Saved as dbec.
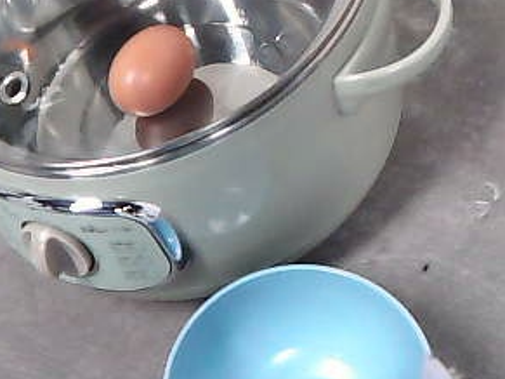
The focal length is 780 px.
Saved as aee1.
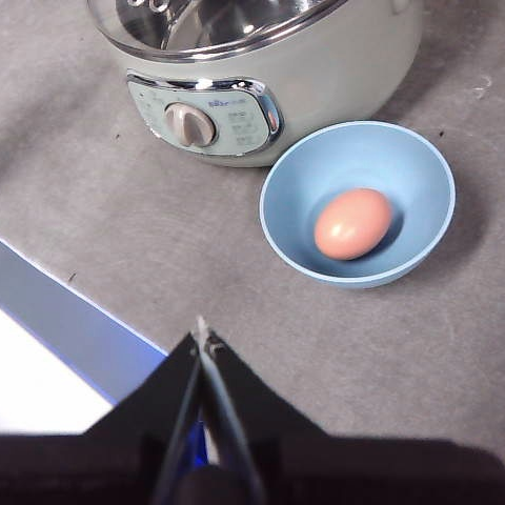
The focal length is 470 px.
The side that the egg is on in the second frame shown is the right.
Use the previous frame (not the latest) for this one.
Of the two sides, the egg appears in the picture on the left.
